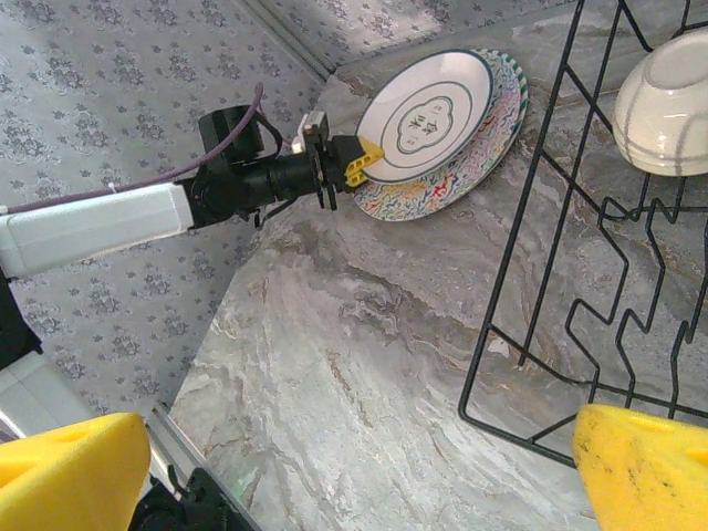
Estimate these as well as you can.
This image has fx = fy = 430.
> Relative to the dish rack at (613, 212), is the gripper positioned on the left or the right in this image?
left
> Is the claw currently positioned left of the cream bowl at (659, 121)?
yes
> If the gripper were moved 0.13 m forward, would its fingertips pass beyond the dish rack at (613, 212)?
no
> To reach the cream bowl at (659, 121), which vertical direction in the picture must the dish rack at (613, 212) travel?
up
